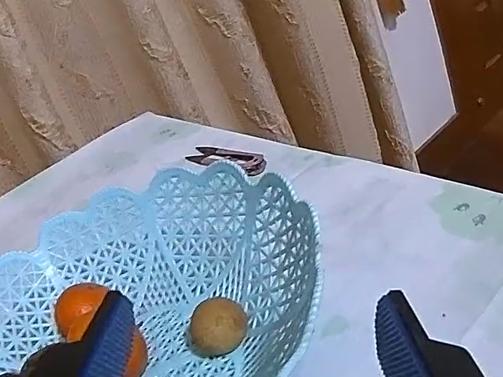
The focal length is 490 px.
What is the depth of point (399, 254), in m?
0.233
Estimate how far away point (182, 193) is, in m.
0.277
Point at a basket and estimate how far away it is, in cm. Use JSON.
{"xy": [192, 214], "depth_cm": 27.4}
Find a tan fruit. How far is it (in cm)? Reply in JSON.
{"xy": [218, 327], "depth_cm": 20.7}
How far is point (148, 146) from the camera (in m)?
0.489
